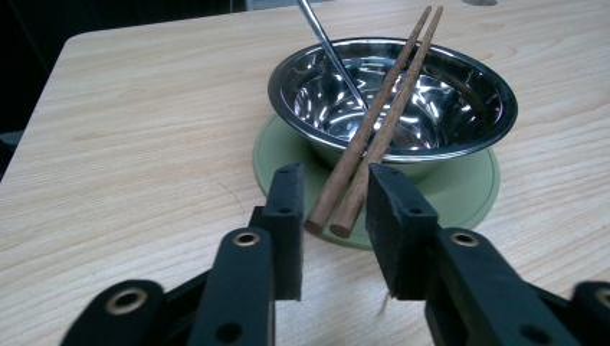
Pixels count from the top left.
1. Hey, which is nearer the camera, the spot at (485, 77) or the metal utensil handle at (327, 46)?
The spot at (485, 77).
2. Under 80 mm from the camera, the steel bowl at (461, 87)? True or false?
False.
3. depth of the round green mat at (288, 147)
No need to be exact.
214 mm.
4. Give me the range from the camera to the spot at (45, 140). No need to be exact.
230 mm.
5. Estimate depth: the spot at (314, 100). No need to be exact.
214 mm.
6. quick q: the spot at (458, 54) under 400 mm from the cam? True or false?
True.
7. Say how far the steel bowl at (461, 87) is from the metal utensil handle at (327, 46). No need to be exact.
93 mm.
